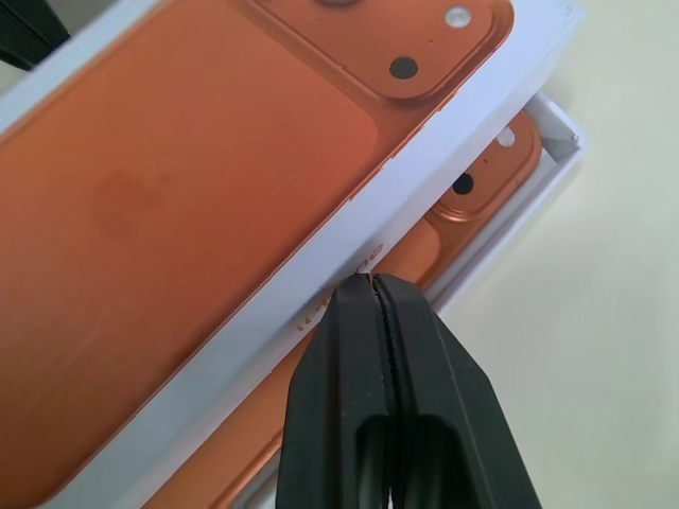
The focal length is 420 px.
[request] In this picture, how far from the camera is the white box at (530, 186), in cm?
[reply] The depth is 13.5 centimeters.
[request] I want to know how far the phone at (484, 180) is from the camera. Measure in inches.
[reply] 5.1 inches or so.
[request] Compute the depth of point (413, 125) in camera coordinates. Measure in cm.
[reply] Somewhere near 9.1 centimeters.
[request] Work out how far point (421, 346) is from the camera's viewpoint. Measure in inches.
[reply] Around 2.6 inches.
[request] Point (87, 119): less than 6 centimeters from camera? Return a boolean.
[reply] false
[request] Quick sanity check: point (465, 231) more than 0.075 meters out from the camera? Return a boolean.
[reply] true
